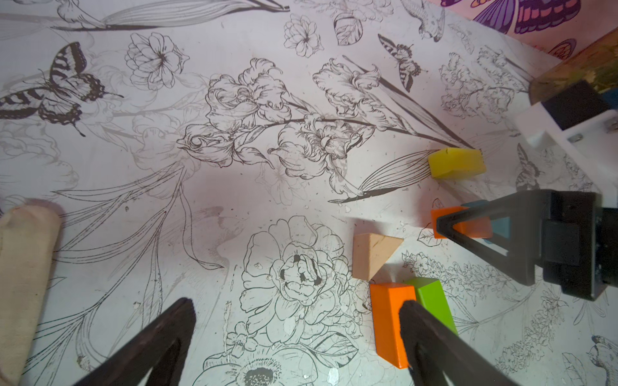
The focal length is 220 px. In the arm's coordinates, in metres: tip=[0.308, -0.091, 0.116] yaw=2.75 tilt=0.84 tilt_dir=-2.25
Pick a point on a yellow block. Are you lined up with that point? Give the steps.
Yellow block: pixel (454, 162)
Spot straight below the gripper: (262, 289)
Error right in the picture ≈ 0.224 m
Error up in the picture ≈ 0.130 m
Picture right, in the arm's axes = (cos(yaw), sin(yaw)) = (cos(2.75), sin(2.75)) = (-0.924, 0.382)
Picture up, in the arm's axes = (-sin(yaw), cos(yaw)) = (-0.382, -0.924)
Move = error right × picture right + error up × picture up = 0.224 × (-0.924, 0.382) + 0.130 × (-0.382, -0.924) = (-0.257, -0.035) m
Target = tip + move = (0.308, -0.091) + (-0.257, -0.035) = (0.051, -0.126) m
Length of the move = √((-0.257)² + (-0.035)²) = 0.259 m
Lined up (within 0.02 m)? 0.259 ≥ 0.02, so no
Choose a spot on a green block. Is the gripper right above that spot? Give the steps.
Green block: pixel (428, 287)
Spot straight below the gripper: (262, 289)
Error right in the picture ≈ 0.155 m
Error up in the picture ≈ -0.001 m
Picture right, in the arm's axes = (cos(yaw), sin(yaw)) = (cos(2.75), sin(2.75)) = (-0.924, 0.382)
Picture up, in the arm's axes = (-sin(yaw), cos(yaw)) = (-0.382, -0.924)
Move = error right × picture right + error up × picture up = 0.155 × (-0.924, 0.382) + (-0.001) × (-0.382, -0.924) = (-0.143, 0.060) m
Target = tip + move = (0.308, -0.091) + (-0.143, 0.060) = (0.165, -0.031) m
Length of the move = √((-0.143)² + 0.060²) = 0.155 m
Lined up (within 0.02 m)? 0.155 ≥ 0.02, so no
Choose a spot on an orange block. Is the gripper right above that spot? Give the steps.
Orange block: pixel (389, 294)
Spot straight below the gripper: (262, 289)
Error right in the picture ≈ 0.110 m
Error up in the picture ≈ -0.004 m
Picture right, in the arm's axes = (cos(yaw), sin(yaw)) = (cos(2.75), sin(2.75)) = (-0.924, 0.382)
Picture up, in the arm's axes = (-sin(yaw), cos(yaw)) = (-0.382, -0.924)
Move = error right × picture right + error up × picture up = 0.110 × (-0.924, 0.382) + (-0.004) × (-0.382, -0.924) = (-0.100, 0.046) m
Target = tip + move = (0.308, -0.091) + (-0.100, 0.046) = (0.208, -0.045) m
Length of the move = √((-0.100)² + 0.046²) = 0.110 m
Lined up (within 0.02 m)? 0.110 ≥ 0.02, so no
